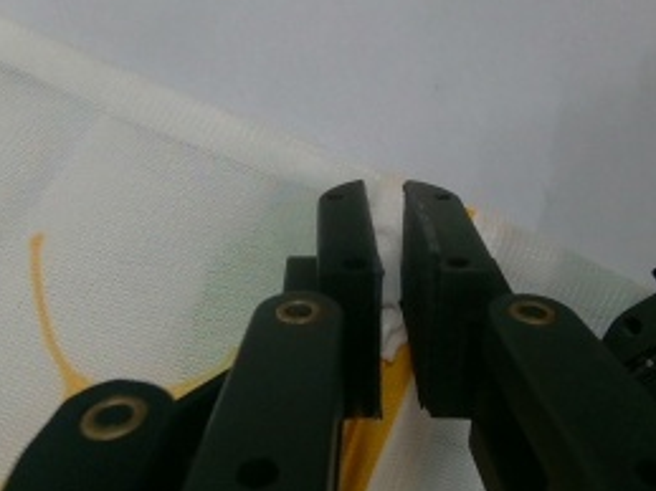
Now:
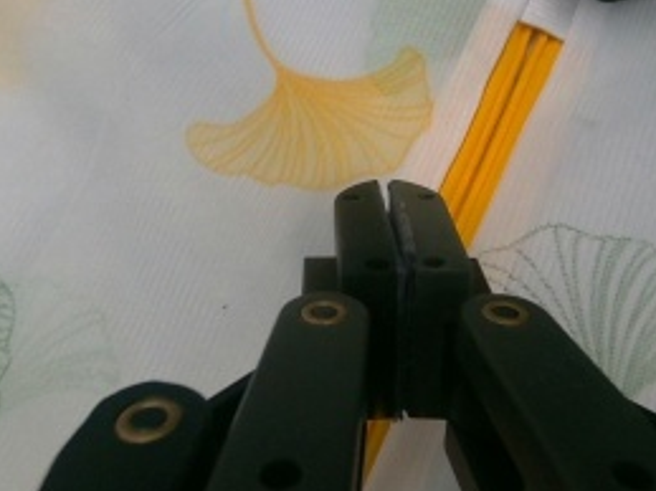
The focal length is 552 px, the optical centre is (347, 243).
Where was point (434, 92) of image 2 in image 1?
hidden
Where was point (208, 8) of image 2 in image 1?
out of view
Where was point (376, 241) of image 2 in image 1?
on the gripper
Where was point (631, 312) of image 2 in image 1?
out of view
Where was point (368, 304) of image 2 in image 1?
on the gripper
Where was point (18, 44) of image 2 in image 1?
out of view
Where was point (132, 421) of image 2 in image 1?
on the gripper
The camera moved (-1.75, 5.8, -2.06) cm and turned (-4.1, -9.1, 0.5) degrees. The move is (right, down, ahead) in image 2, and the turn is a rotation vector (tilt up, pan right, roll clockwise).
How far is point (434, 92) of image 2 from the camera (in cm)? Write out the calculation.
In image 1: hidden, so can't triangulate
Depth ≈ 12.2 cm
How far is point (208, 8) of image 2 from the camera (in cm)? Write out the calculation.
In image 1: out of view, so can't triangulate
Depth ≈ 13.1 cm
